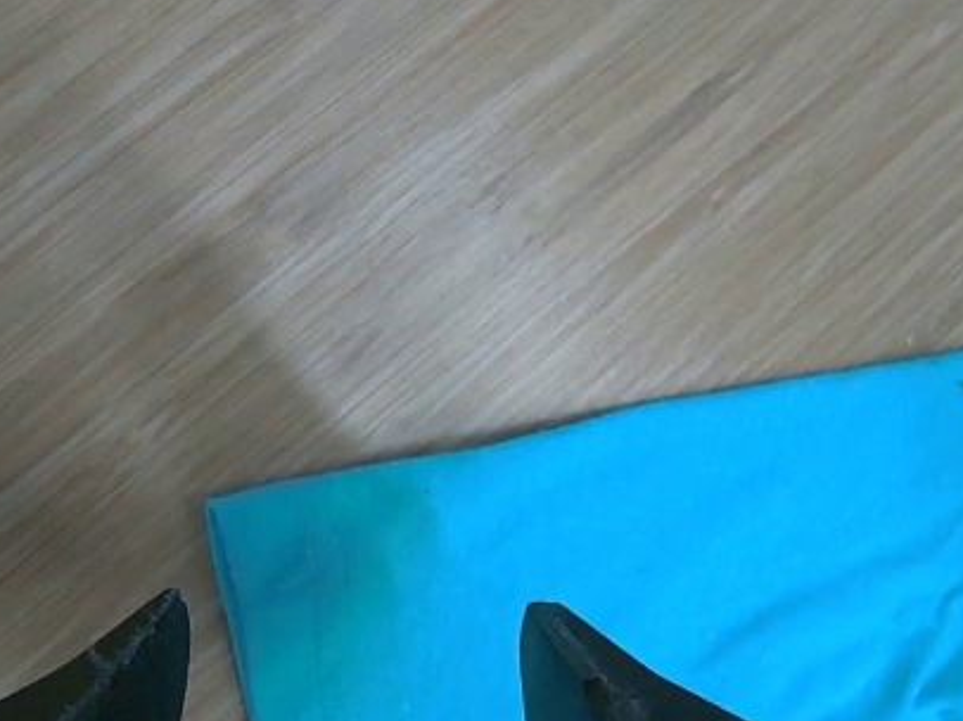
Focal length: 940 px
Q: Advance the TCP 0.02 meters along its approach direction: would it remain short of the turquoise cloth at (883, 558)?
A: yes
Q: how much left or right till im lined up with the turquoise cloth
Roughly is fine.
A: In the left-right direction, the turquoise cloth is displaced from the claw by 0.12 meters to the right.
